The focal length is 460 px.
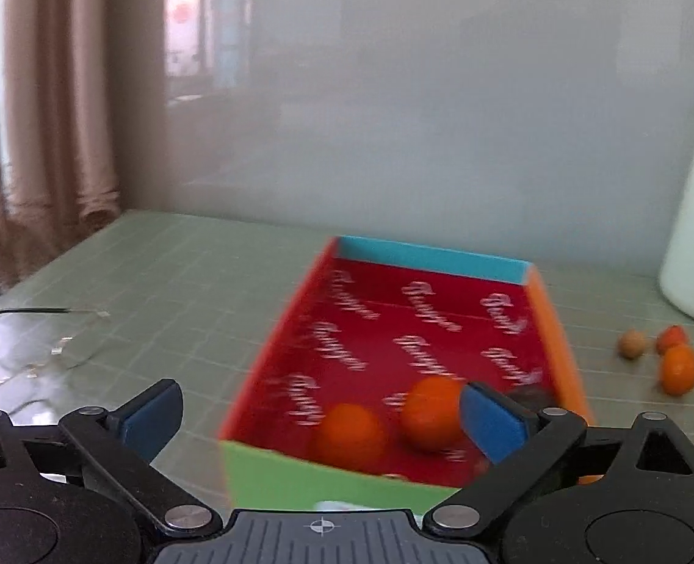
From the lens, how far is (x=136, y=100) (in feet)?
1.840

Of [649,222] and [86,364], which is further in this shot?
[649,222]

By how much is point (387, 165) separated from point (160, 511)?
506 millimetres

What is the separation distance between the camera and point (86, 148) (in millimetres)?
524

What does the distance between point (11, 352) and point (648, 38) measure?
705 mm

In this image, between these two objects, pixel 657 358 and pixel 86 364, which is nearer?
pixel 86 364

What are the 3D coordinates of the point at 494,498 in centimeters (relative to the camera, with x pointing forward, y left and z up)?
(6.6, -2.4, -3.5)

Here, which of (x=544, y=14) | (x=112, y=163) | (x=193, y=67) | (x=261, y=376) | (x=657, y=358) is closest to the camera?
(x=261, y=376)

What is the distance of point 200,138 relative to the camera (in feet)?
1.859

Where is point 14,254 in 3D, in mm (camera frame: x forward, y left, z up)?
(511, 459, 37)

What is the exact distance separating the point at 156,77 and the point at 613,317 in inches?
24.65

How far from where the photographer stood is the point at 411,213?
546mm

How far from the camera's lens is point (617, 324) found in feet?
1.257

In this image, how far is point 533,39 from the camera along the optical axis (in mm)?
428

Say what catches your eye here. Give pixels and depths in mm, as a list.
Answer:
- pale green gridded table (177, 281): 403 mm
- shallow rectangular cardboard box (406, 324): 364 mm

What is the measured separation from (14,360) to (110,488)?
0.963 ft

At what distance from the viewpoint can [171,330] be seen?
13.17 inches

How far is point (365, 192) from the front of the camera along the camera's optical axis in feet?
1.800
